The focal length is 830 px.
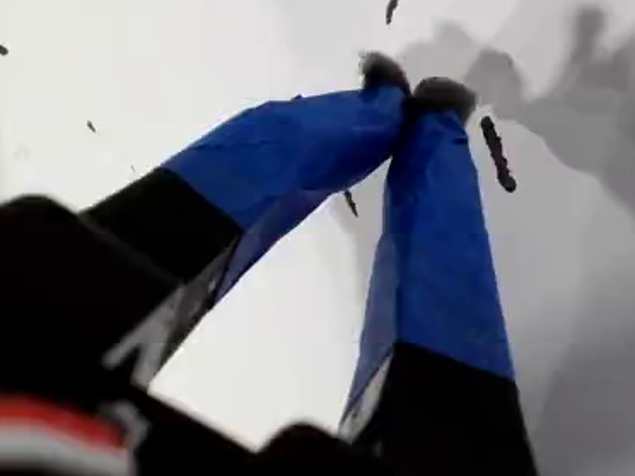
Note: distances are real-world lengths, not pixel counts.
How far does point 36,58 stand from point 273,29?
9.5cm

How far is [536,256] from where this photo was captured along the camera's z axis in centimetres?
19.6

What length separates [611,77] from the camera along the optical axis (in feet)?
0.578

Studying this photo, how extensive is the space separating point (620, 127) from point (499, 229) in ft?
0.126

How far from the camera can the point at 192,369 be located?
10.58 inches

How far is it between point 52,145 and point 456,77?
0.147 m

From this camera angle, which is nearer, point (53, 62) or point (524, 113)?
point (524, 113)

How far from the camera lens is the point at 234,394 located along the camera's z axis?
26.1 centimetres

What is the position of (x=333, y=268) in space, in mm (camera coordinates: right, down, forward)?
(4, 8, 230)

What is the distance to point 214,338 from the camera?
0.261m

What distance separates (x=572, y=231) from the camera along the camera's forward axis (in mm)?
189

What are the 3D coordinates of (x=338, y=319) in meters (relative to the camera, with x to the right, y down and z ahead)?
(0.006, 0.023, 0.233)

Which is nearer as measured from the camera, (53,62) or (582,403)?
(582,403)

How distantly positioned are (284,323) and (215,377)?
1.33 inches

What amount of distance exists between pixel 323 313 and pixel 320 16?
81 millimetres

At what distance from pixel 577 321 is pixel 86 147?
16.4 centimetres

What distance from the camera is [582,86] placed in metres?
0.180

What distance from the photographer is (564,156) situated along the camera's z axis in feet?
0.611

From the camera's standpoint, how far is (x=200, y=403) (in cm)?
27.0

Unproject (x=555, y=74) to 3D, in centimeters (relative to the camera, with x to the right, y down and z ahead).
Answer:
(5.4, -3.7, 18.3)

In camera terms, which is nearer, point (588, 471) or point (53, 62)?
point (588, 471)
